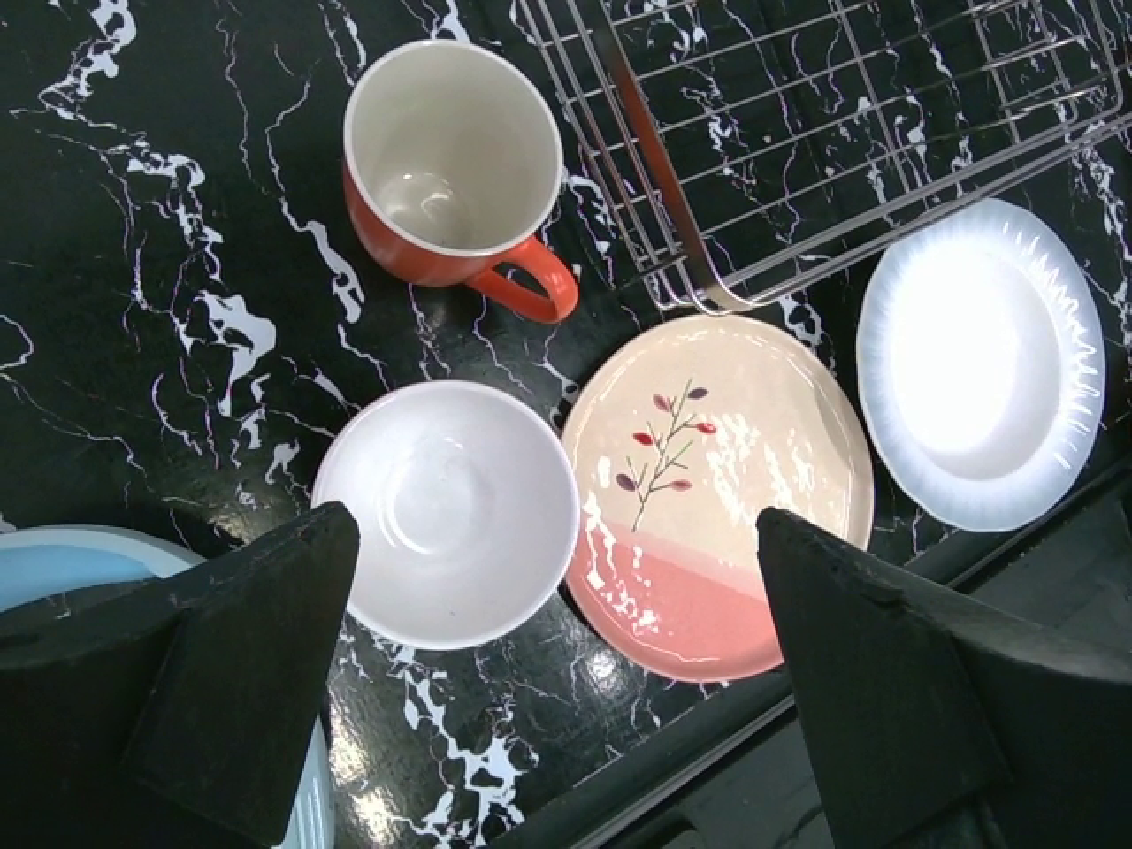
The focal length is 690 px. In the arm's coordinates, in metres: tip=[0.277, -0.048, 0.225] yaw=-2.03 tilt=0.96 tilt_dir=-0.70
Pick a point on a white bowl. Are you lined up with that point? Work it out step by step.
White bowl: at (453, 513)
Where the gripper would land, going straight down: (431, 490)
Offset right in the image ≈ 0.011 m
Offset up in the image ≈ -0.011 m
Image right, in the arm's axes = (cos(yaw), sin(yaw)) = (cos(-2.03), sin(-2.03)) = (-0.443, -0.896)
Image up, in the arm's axes = (-sin(yaw), cos(yaw)) = (0.896, -0.443)
Move = offset right × image right + offset up × image up = 0.011 × (-0.443, -0.896) + (-0.011) × (0.896, -0.443) = (-0.015, -0.005) m
Target = tip + move = (0.277, -0.048) + (-0.015, -0.005) = (0.262, -0.053) m
Length of the move = √((-0.015)² + (-0.005)²) = 0.016 m
Lined up (within 0.02 m)? 0.016 < 0.02, so yes
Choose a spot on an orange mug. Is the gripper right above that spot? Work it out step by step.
Orange mug: at (453, 160)
Where the gripper would land, going straight down: (431, 490)
Offset right in the image ≈ 0.004 m
Offset up in the image ≈ 0.157 m
Image right, in the arm's axes = (cos(yaw), sin(yaw)) = (cos(-2.03), sin(-2.03)) = (-0.443, -0.896)
Image up, in the arm's axes = (-sin(yaw), cos(yaw)) = (0.896, -0.443)
Move = offset right × image right + offset up × image up = 0.004 × (-0.443, -0.896) + 0.157 × (0.896, -0.443) = (0.139, -0.073) m
Target = tip + move = (0.277, -0.048) + (0.139, -0.073) = (0.416, -0.121) m
Length of the move = √(0.139² + (-0.073)²) = 0.157 m
Lined up (within 0.02 m)? 0.157 ≥ 0.02, so no
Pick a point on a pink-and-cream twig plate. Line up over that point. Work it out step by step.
Pink-and-cream twig plate: at (718, 494)
Where the gripper would land, going straight down: (431, 490)
Offset right in the image ≈ 0.166 m
Offset up in the image ≈ -0.003 m
Image right, in the arm's axes = (cos(yaw), sin(yaw)) = (cos(-2.03), sin(-2.03)) = (-0.443, -0.896)
Image up, in the arm's axes = (-sin(yaw), cos(yaw)) = (0.896, -0.443)
Move = offset right × image right + offset up × image up = 0.166 × (-0.443, -0.896) + (-0.003) × (0.896, -0.443) = (-0.076, -0.147) m
Target = tip + move = (0.277, -0.048) + (-0.076, -0.147) = (0.201, -0.195) m
Length of the move = √((-0.076)² + (-0.147)²) = 0.165 m
Lined up before moving (within 0.02 m)? 0.165 ≥ 0.02, so no
